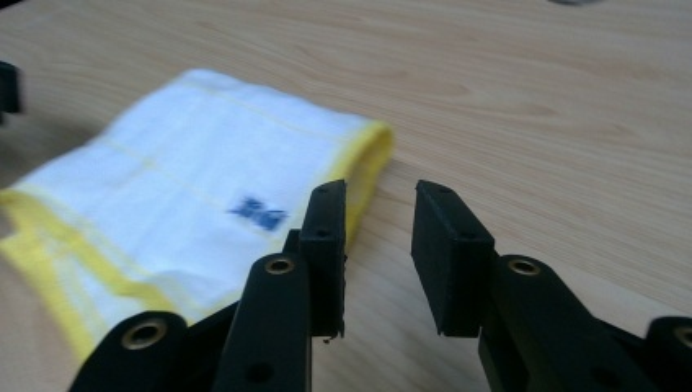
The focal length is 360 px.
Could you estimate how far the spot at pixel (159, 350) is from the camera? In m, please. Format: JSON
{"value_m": 0.053}
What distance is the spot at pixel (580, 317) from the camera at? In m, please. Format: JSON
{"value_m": 0.055}
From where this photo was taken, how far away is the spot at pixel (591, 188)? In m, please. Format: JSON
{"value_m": 0.164}
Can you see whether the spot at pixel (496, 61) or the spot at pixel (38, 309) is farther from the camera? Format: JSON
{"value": "spot at pixel (496, 61)"}
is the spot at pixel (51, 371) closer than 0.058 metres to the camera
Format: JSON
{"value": false}
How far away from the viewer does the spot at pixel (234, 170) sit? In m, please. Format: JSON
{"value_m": 0.149}
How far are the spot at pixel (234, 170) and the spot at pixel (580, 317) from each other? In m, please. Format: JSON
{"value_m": 0.129}
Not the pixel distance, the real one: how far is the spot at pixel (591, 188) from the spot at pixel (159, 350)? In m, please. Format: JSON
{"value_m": 0.182}
